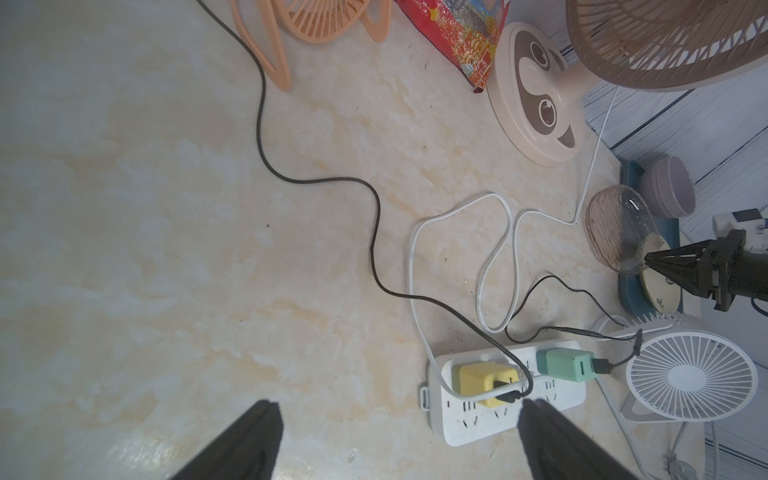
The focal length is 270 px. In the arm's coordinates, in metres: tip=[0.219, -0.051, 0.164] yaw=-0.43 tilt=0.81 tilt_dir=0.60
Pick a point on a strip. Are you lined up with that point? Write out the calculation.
Strip: at (478, 427)
Spot straight below the gripper: (304, 345)
Gap right in the picture ≈ 0.160 m
Gap up in the picture ≈ -0.077 m
Picture right, in the arm's axes = (cos(yaw), sin(yaw)) = (cos(-0.43), sin(-0.43)) = (0.909, -0.417)
Picture up, in the arm's axes = (-sin(yaw), cos(yaw)) = (0.417, 0.909)
Move = gap right * picture right + gap up * picture up = 0.160 * (0.909, -0.417) + (-0.077) * (0.417, 0.909) = (0.113, -0.137) m
New position = tip + move = (0.219, -0.051) + (0.113, -0.137) = (0.332, -0.188) m
Length of the move = sqrt(0.113^2 + (-0.137)^2) = 0.178 m
Lined up (within 0.02 m)? 0.178 >= 0.02, so no
